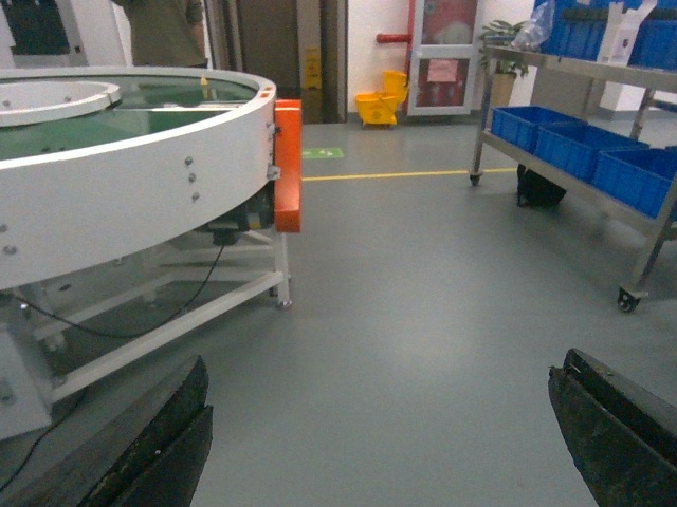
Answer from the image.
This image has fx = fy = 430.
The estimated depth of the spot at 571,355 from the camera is 11.6 cm.
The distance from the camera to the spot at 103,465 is 6.9 cm.
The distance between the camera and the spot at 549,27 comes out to 226.7 cm.
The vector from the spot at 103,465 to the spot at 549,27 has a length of 279.5 cm.
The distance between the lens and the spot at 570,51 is 216.7 cm.
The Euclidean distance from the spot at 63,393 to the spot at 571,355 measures 141.5 cm.
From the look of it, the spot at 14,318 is 100.1 cm from the camera.
